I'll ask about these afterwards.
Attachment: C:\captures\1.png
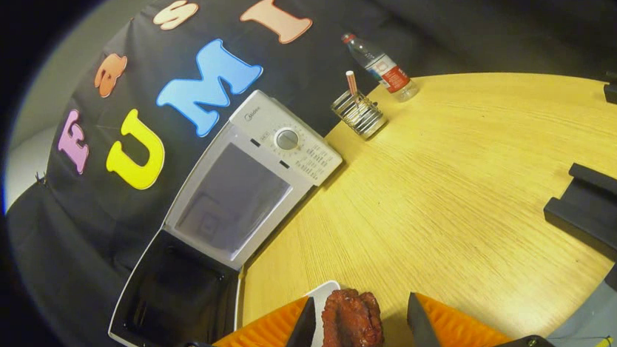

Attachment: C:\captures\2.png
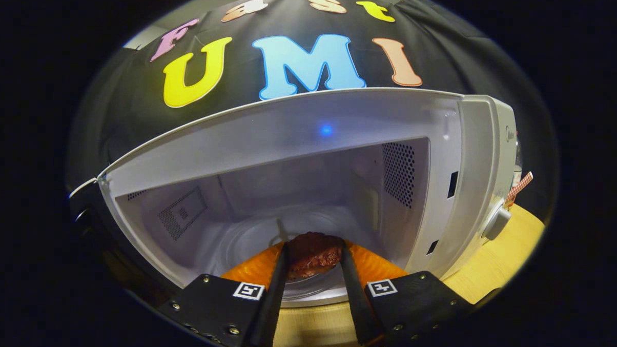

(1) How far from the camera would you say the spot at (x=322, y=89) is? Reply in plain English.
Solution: Somewhere near 45.1cm.
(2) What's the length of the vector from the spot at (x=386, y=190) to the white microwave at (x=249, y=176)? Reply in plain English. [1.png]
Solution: ~26.3cm
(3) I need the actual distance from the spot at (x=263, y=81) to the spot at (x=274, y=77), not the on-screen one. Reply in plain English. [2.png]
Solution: Estimated: 3.4cm.
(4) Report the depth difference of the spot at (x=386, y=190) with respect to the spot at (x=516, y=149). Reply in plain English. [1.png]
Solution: It's 13.1cm deeper.
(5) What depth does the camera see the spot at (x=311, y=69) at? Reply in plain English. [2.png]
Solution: The camera is 42.6cm from the spot at (x=311, y=69).
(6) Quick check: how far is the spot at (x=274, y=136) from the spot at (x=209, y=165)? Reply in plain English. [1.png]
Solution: About 14.2cm.
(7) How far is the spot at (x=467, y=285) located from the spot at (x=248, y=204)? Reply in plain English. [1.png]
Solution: Straight line: 42.6cm.
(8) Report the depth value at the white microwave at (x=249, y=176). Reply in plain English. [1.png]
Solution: About 45.8cm.
